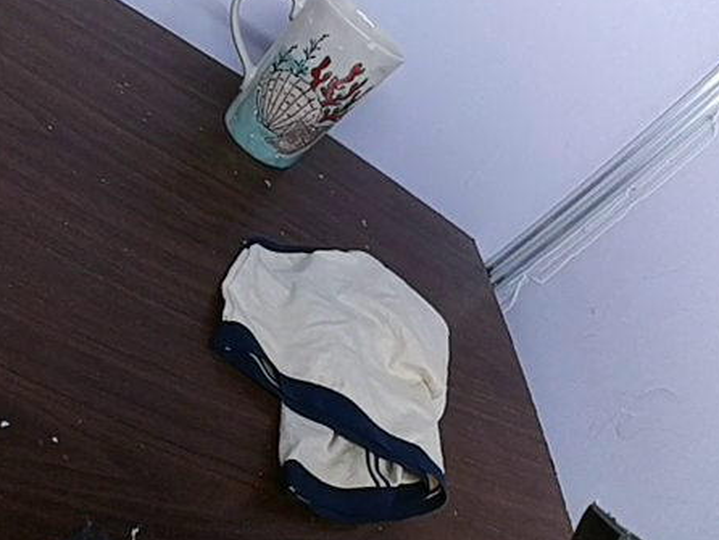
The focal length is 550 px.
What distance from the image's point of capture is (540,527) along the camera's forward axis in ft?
1.290

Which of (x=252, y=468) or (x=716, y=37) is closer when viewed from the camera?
(x=252, y=468)

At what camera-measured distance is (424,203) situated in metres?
0.664

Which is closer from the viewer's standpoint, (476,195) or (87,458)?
(87,458)

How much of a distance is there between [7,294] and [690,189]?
666 mm

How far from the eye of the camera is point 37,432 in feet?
0.601

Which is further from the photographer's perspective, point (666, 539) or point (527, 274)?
point (527, 274)

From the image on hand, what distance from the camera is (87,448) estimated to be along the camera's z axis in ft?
0.641

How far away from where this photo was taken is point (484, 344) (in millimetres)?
533

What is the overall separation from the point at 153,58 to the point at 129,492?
14.34 inches

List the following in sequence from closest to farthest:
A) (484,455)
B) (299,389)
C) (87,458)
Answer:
(87,458) → (299,389) → (484,455)

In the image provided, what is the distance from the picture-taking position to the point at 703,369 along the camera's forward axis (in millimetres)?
463

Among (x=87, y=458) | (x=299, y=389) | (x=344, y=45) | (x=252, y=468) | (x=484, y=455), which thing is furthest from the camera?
(x=484, y=455)

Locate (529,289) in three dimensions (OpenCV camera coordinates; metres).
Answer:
(0.226, 0.026, 0.703)

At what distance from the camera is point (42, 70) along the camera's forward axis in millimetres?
311

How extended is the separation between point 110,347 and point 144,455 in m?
0.054

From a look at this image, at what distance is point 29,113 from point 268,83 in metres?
0.185

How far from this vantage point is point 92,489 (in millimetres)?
186

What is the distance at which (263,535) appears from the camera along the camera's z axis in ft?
0.750

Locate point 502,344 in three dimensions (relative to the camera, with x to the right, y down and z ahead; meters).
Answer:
(0.152, 0.078, 0.565)

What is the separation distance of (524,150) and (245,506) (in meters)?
0.533

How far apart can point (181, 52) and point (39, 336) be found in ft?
1.145

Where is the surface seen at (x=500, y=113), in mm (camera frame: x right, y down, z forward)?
(161, -177, 593)
